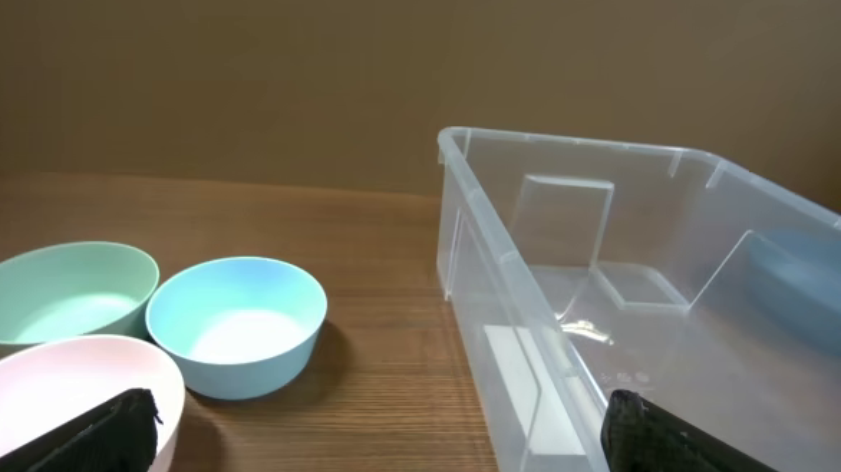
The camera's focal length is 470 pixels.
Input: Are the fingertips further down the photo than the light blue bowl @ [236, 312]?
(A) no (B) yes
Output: (B) yes
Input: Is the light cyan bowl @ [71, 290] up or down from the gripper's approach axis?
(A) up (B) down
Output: (B) down
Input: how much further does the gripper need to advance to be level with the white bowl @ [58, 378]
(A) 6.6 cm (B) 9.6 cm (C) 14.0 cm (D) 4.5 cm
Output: (C) 14.0 cm
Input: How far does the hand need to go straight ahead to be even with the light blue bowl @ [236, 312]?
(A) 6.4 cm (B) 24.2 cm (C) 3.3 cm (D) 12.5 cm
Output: (B) 24.2 cm
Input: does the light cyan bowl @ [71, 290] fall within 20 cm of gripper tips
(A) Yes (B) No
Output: (B) No
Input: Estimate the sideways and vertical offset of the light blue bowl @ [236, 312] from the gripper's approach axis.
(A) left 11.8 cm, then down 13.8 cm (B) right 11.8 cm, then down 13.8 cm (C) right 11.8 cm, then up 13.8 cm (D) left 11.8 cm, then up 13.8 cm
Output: (A) left 11.8 cm, then down 13.8 cm
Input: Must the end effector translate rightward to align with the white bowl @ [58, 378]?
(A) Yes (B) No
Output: (B) No
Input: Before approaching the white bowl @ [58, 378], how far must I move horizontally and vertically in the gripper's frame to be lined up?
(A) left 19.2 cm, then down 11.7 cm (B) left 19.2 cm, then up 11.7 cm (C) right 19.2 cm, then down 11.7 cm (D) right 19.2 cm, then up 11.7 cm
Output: (A) left 19.2 cm, then down 11.7 cm
